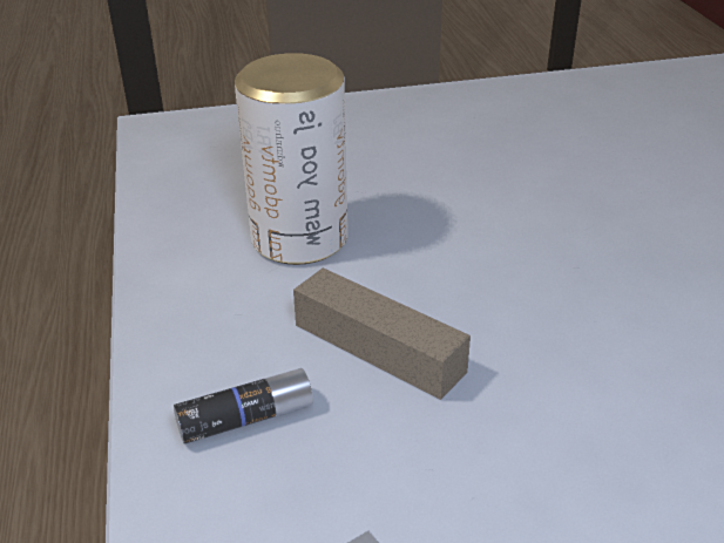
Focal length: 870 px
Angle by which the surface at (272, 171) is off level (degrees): 90 deg
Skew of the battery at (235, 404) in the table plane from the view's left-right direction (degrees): 23 deg
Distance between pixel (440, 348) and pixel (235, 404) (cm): 11 cm
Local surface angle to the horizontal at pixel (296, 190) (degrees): 90 deg
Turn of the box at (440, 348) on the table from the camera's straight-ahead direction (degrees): 52 deg
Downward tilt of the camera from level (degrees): 36 deg
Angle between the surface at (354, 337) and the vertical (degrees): 0 deg
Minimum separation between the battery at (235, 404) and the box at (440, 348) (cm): 4 cm
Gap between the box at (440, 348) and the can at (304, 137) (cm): 4 cm
